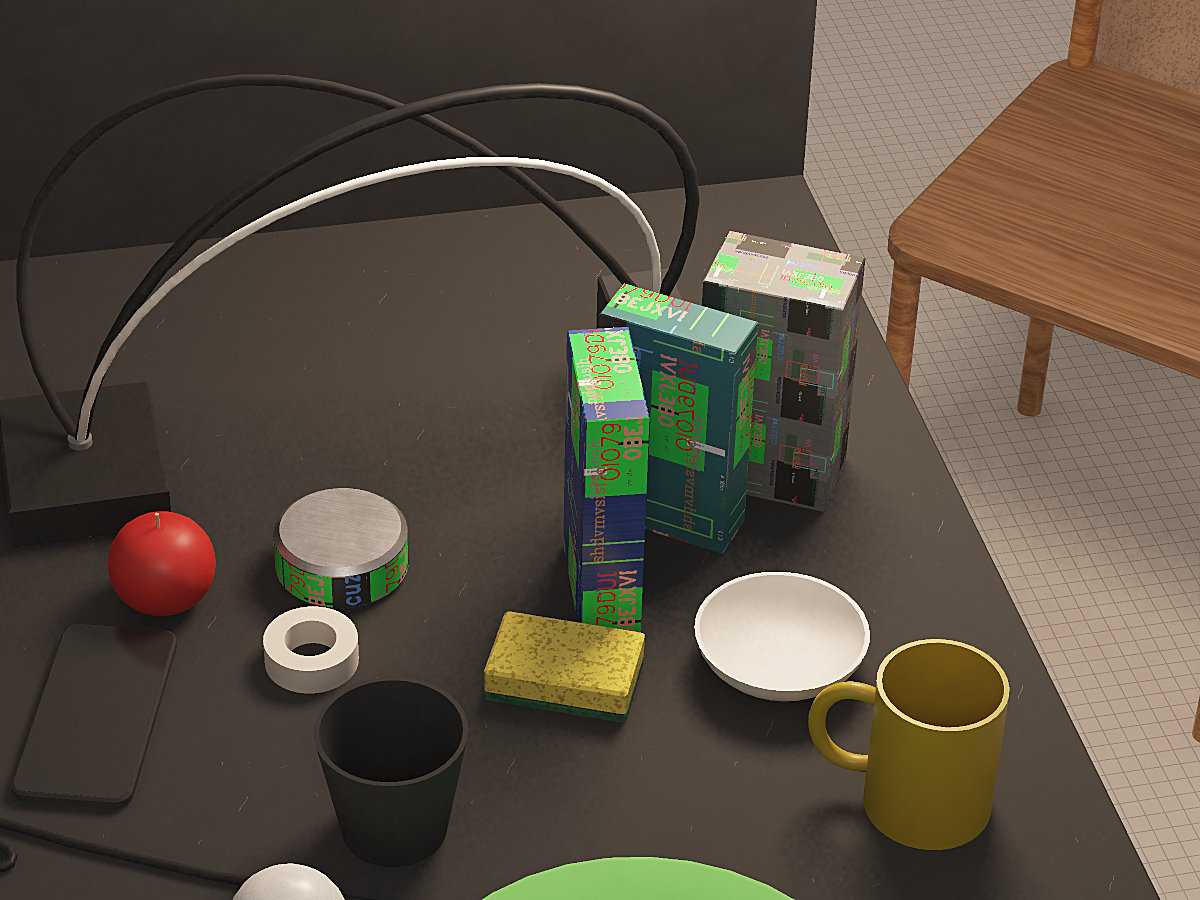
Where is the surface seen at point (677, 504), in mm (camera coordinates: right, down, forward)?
(50, 35, 1839)

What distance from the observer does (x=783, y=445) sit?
185.8 cm

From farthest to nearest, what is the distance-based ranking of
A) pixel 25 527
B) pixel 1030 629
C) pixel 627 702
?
pixel 1030 629, pixel 25 527, pixel 627 702

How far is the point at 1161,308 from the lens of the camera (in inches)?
104.41

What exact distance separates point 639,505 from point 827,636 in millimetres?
156

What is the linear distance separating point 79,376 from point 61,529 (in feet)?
0.577

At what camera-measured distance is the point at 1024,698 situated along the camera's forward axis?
1.750m

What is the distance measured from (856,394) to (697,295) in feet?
0.512

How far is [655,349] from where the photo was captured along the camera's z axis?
1.770 meters

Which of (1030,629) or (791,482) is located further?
(1030,629)

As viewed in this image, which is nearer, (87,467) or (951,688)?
(951,688)

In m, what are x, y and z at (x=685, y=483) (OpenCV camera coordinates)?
(0.055, 0.021, 1.825)

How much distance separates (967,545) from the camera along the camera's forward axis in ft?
6.102

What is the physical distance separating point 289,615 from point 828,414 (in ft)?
1.203

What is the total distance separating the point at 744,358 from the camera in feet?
5.792

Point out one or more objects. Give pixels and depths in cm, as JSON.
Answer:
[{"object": "bowl", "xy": [781, 635], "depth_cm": 178.3}, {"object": "mug", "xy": [916, 759], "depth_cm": 160.9}]

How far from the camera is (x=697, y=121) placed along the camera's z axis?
2.178m

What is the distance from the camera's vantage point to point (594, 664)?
1729 mm
